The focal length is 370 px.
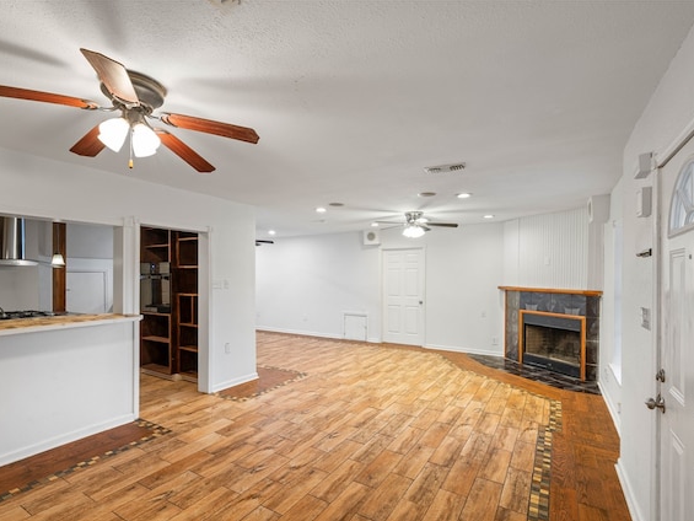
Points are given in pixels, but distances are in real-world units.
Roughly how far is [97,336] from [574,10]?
13.2 feet

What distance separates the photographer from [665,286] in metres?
1.79

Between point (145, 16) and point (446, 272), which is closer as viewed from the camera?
point (145, 16)

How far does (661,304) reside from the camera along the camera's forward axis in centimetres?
182

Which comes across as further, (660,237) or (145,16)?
(660,237)

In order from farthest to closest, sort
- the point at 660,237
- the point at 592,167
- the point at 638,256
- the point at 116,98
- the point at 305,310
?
the point at 305,310, the point at 592,167, the point at 638,256, the point at 660,237, the point at 116,98

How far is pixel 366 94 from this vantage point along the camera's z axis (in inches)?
75.2

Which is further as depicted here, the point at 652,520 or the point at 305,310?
the point at 305,310

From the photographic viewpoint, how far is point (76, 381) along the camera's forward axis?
3.13 meters

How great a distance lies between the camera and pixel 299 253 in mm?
8772

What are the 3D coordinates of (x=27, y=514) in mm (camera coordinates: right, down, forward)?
(-1933, 1533, 2111)

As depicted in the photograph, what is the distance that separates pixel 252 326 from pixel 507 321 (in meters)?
4.34

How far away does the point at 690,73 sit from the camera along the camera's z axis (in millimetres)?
1468

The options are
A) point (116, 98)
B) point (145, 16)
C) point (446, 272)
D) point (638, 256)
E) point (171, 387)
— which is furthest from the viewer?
point (446, 272)

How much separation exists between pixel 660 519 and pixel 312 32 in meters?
2.71

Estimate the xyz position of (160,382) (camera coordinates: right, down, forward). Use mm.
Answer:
(-2499, 1631, 4750)

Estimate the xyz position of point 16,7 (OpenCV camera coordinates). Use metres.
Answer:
(-1.15, -0.88, 1.22)

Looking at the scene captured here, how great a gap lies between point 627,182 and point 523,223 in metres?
3.65

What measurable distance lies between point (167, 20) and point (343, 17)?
0.65 m

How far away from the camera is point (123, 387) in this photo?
3.47 m

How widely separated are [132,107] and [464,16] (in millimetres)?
1494

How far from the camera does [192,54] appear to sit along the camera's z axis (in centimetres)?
152

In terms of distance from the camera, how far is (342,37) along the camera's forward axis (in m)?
1.44
